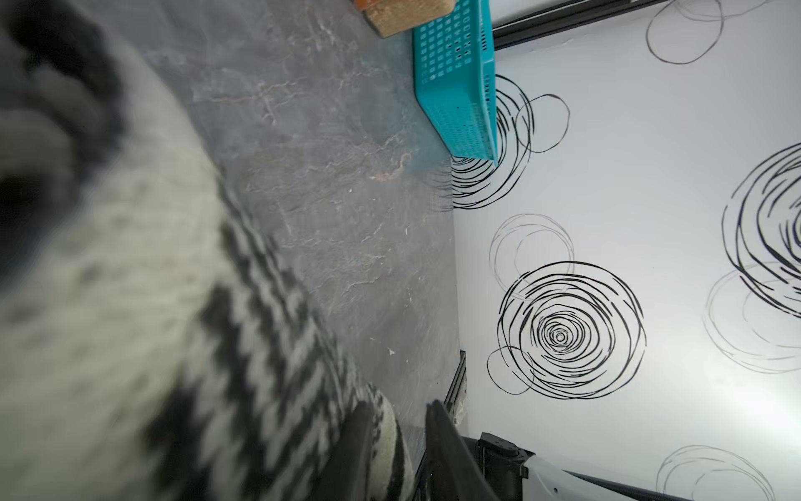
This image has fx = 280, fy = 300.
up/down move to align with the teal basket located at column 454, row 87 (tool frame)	up: 10.5cm
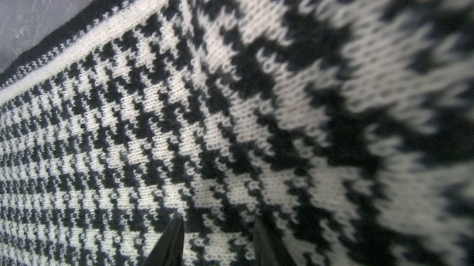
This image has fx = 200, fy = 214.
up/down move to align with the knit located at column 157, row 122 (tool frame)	up: 3.3cm
